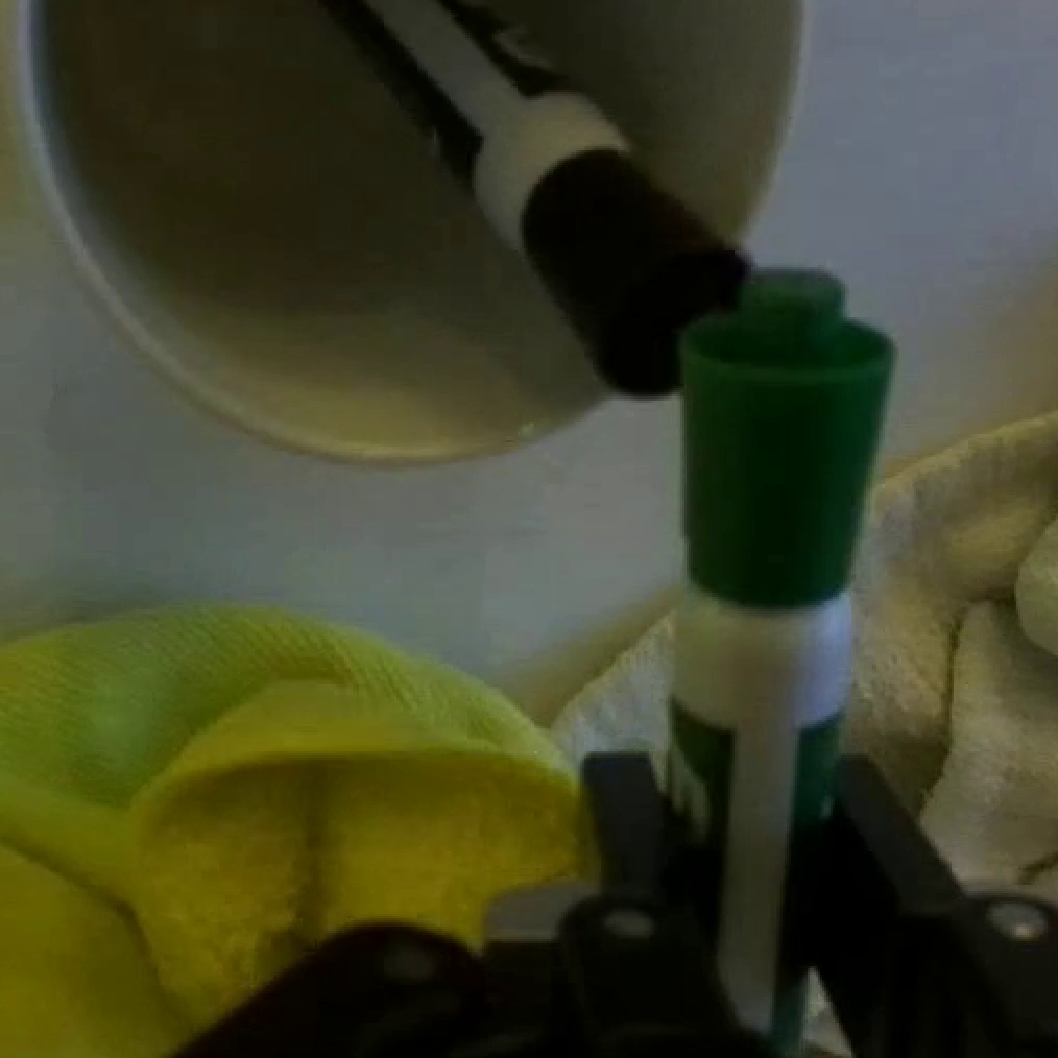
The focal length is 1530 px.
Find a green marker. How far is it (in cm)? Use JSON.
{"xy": [789, 370], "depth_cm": 12.7}
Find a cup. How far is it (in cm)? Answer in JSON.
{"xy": [297, 266], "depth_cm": 23.0}
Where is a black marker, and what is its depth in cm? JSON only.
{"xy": [641, 272], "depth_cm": 13.4}
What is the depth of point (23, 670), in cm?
25.7
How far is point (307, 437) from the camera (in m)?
0.16
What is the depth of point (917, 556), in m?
0.32
